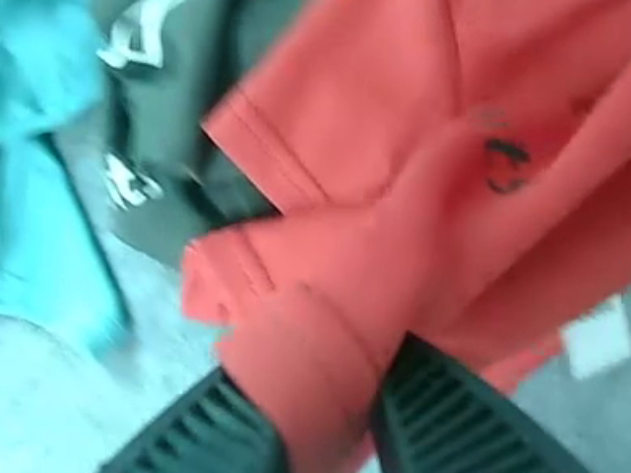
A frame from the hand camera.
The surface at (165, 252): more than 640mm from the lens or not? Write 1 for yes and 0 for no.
0

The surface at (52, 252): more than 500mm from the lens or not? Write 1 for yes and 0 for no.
0

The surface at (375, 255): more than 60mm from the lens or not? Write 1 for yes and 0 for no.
1

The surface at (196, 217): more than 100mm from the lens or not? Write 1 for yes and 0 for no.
1

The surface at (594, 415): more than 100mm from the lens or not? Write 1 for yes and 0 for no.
1

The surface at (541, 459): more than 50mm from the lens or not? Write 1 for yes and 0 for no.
1

